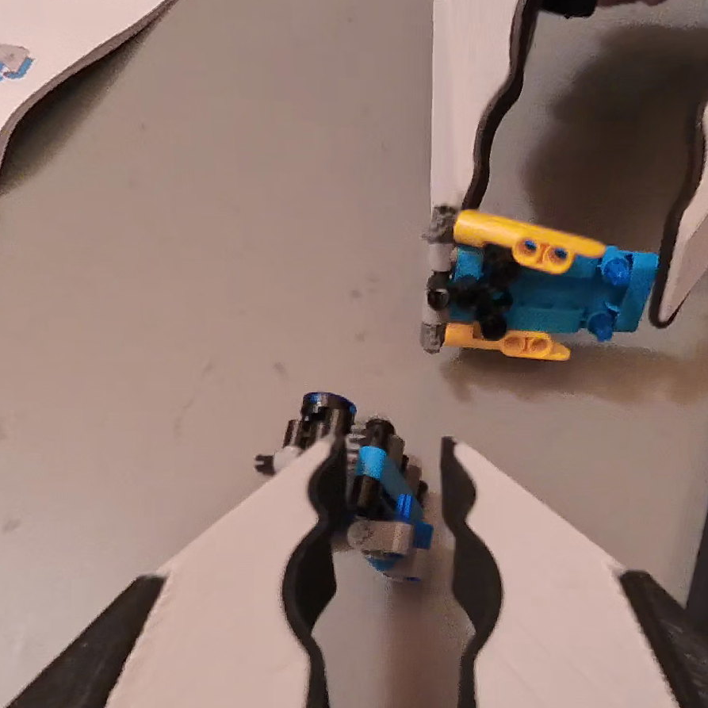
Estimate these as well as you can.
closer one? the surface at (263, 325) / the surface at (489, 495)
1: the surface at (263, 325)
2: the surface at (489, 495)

2

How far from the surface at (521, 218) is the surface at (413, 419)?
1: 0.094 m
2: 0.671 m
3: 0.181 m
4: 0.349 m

1

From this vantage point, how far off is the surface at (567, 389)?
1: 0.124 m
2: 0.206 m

2

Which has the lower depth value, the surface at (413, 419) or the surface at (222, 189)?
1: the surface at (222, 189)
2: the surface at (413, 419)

2

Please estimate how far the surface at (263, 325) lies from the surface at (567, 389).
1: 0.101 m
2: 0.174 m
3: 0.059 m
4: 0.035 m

1

